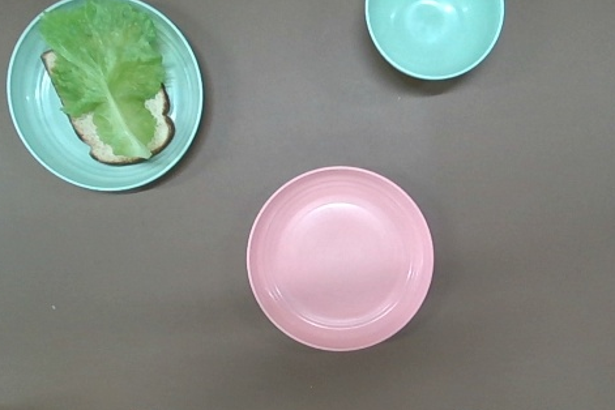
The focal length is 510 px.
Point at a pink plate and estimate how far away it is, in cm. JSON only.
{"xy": [340, 242], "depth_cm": 55.8}
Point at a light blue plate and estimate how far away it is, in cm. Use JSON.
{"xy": [43, 127], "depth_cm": 52.8}
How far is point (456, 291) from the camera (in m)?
0.57
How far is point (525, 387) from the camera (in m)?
0.58
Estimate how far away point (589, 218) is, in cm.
56.1
